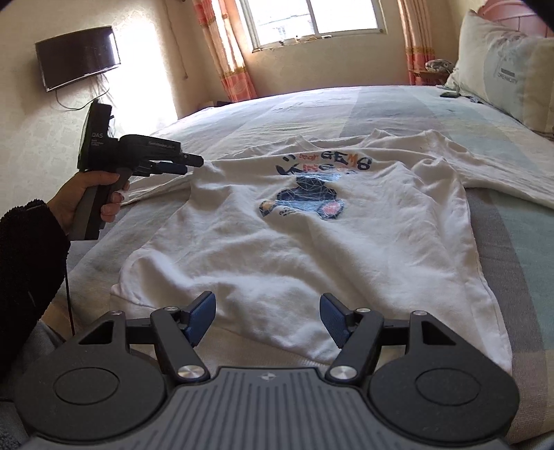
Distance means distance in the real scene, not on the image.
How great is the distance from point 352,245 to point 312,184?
13.6 centimetres

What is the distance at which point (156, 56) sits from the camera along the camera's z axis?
1.899m

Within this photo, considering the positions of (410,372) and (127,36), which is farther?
(127,36)

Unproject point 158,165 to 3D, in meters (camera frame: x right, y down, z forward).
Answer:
(-0.149, -0.098, 0.318)

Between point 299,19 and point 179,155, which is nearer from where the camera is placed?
point 179,155

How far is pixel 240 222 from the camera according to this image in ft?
0.981

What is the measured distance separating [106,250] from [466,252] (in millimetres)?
461

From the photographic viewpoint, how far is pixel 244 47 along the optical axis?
220.6 centimetres

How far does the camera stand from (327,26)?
1864 mm

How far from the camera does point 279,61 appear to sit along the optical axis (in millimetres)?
2198

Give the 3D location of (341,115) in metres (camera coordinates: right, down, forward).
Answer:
(0.201, -0.337, 0.635)

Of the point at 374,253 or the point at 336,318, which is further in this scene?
the point at 374,253

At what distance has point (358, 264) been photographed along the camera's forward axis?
198mm

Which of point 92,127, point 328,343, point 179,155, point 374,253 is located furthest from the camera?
point 179,155

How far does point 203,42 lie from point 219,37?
0.984 feet

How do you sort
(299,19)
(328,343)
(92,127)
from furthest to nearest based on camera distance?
1. (299,19)
2. (92,127)
3. (328,343)

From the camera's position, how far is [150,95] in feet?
6.405

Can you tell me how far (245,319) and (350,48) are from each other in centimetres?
262.9

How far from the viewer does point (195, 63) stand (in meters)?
2.339

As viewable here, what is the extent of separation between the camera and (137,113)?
1.870 metres

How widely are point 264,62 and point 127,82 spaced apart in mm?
1397

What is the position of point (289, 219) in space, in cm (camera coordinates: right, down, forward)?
(2.3, -2.0, 27.1)

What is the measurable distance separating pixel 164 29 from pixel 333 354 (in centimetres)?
305.1
